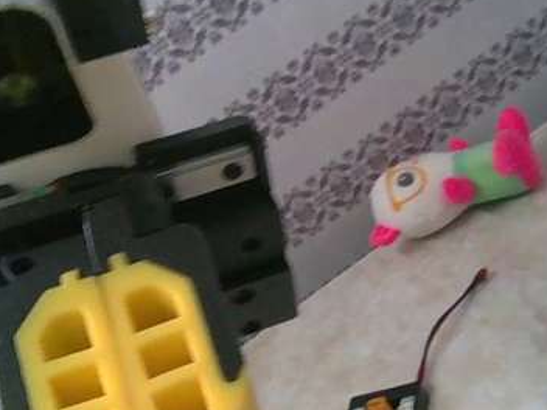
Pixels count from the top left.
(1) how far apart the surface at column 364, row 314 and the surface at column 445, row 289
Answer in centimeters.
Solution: A string stretched from the surface at column 364, row 314 to the surface at column 445, row 289 would measure 9.4 centimeters.
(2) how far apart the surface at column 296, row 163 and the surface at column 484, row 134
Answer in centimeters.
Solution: A string stretched from the surface at column 296, row 163 to the surface at column 484, row 134 would measure 26.6 centimeters.
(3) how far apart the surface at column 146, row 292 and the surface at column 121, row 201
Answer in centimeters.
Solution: A string stretched from the surface at column 146, row 292 to the surface at column 121, row 201 would measure 2.6 centimeters.
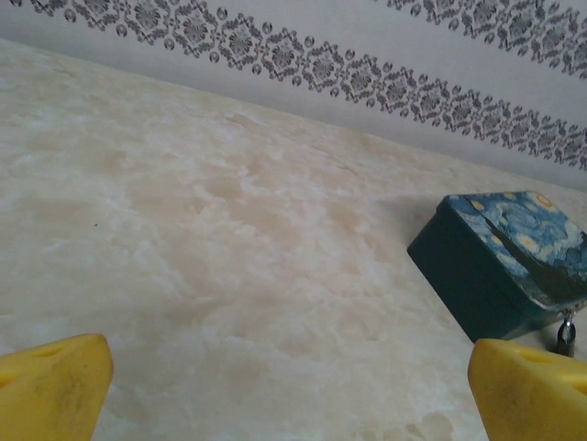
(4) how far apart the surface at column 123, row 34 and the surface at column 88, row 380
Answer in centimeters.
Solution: A string stretched from the surface at column 123, row 34 to the surface at column 88, row 380 would measure 50.1 centimeters.
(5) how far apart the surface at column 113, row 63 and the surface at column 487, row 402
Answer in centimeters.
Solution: A string stretched from the surface at column 113, row 63 to the surface at column 487, row 402 would measure 55.2 centimeters.
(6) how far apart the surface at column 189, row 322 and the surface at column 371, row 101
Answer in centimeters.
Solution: A string stretched from the surface at column 189, row 322 to the surface at column 371, row 101 would measure 43.6 centimeters.
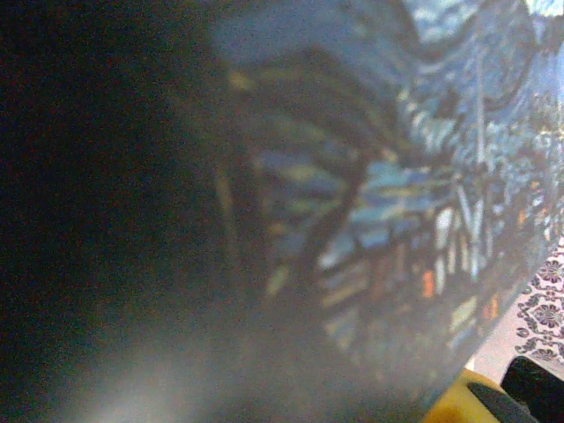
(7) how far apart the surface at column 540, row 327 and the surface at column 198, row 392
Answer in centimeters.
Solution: A string stretched from the surface at column 540, row 327 to the surface at column 198, row 392 would measure 58.1 centimeters.
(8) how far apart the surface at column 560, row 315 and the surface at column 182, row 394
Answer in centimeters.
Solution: A string stretched from the surface at column 560, row 315 to the surface at column 182, row 394 would measure 58.0 centimeters.
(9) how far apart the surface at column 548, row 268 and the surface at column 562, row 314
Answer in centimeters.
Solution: A string stretched from the surface at column 548, row 268 to the surface at column 562, row 314 would measure 6.0 centimeters.
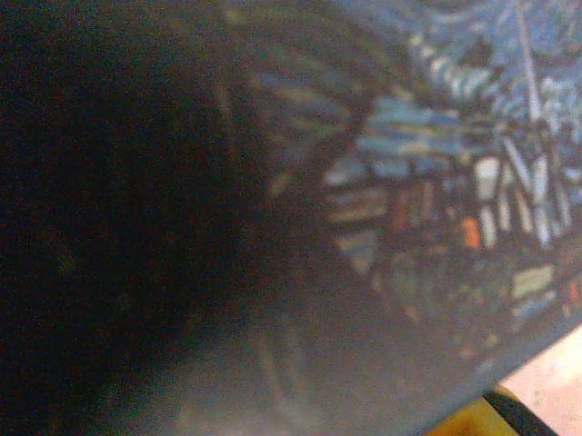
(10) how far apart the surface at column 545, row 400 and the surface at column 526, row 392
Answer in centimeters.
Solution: A string stretched from the surface at column 545, row 400 to the surface at column 526, row 392 would measure 1.8 centimeters.
